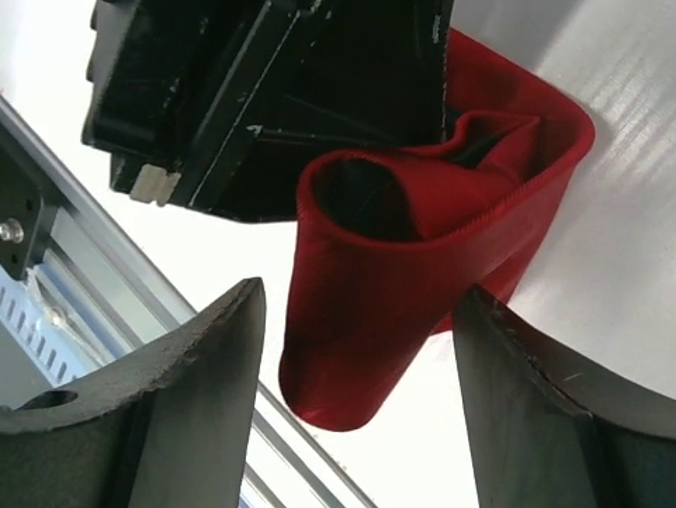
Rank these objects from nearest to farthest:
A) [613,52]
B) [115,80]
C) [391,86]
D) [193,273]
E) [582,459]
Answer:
[582,459] < [115,80] < [391,86] < [613,52] < [193,273]

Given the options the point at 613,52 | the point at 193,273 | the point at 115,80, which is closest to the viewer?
the point at 115,80

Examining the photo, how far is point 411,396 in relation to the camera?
21.6 cm

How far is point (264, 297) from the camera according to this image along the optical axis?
0.151 m

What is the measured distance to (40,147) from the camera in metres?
0.299

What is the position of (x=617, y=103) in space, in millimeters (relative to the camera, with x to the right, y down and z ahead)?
(86, -46, 166)

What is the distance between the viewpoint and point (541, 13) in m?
0.174

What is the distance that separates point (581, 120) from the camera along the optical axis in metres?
0.163

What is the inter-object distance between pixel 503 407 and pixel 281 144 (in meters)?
0.078

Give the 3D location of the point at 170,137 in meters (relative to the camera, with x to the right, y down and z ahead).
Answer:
(-0.035, -0.024, 0.116)

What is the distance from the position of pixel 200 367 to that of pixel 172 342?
1.3 cm

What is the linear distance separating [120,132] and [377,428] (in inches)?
6.37

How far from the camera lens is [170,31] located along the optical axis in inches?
4.01

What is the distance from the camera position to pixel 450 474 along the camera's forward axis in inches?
8.30

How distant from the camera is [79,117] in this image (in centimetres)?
27.8

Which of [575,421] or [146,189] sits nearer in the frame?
[575,421]

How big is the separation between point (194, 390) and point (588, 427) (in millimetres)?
61

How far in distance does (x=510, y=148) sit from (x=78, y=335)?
0.839 ft

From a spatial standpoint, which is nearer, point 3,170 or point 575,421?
point 575,421

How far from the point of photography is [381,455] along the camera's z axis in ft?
0.742

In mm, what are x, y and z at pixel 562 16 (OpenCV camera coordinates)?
(71, -75, 171)

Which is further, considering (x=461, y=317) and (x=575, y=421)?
(x=461, y=317)
